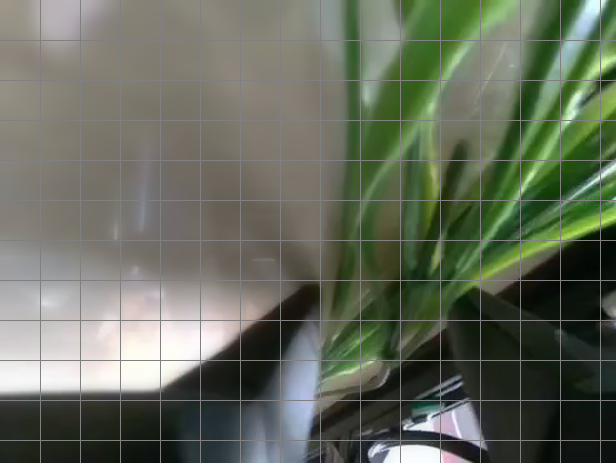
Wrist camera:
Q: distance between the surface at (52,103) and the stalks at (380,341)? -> Approx. 0.086 m.
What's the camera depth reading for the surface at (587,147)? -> Approx. 0.077 m.
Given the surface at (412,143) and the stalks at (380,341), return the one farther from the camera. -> The stalks at (380,341).
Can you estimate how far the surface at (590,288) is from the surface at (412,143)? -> Approx. 0.083 m.
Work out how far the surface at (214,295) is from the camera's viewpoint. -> Approx. 0.097 m.
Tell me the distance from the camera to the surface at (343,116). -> Approx. 0.062 m.
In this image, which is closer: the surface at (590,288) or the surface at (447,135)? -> The surface at (447,135).
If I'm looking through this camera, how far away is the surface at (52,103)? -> Approx. 0.055 m.
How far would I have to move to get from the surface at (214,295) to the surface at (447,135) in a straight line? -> Approx. 0.061 m.
